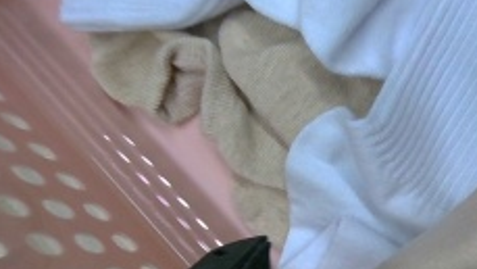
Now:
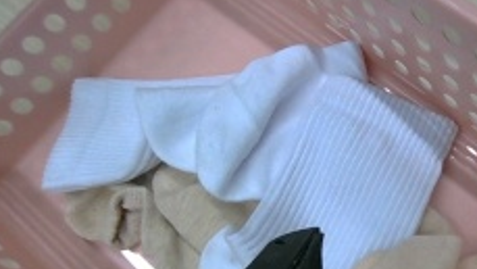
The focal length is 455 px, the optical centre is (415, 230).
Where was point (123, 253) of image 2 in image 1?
[172, 128]
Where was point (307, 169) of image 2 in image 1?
[446, 46]
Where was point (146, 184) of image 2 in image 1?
[210, 36]
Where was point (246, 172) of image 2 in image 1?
[365, 36]
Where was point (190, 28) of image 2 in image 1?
out of view
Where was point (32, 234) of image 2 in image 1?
[42, 86]
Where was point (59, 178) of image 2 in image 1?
[84, 9]
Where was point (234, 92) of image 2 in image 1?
out of view
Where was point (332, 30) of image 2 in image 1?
out of view
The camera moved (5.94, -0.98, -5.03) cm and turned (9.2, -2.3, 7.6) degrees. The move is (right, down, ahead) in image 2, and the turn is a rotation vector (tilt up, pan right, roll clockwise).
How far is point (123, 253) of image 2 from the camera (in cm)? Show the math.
Match in image 1: (172, 128)
Lens distortion: small
Corrected for the turn = (172, 128) rotated by (-9.2, 2.3, -7.6) degrees = (193, 234)
Disparity in x = 193 - 123 = 70 px
Pixels from centre = 193 - 415 = -222 px
Depth = (focal length * move right - pixels from centre * move ahead) / disparity = (455 * 5.94 - (-222) * (-5.03)) / 70 = (2702.7 - 1116.66) / 70 = 1586.04 / 70 = 22.7 cm
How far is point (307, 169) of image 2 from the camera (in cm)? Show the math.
Match in image 1: (446, 46)
Lens distortion: small
Corrected for the turn = (446, 46) rotated by (-9.2, 2.3, -7.6) degrees = (444, 122)
Disparity in x = 444 - 307 = 137 px
Pixels from centre = 444 - 415 = 29 px
Depth = (focal length * move right - pixels from centre * move ahead) / disparity = (455 * 5.94 - 29 * (-5.03)) / 137 = (2702.7 - (-145.87)) / 137 = 2848.57 / 137 = 20.8 cm
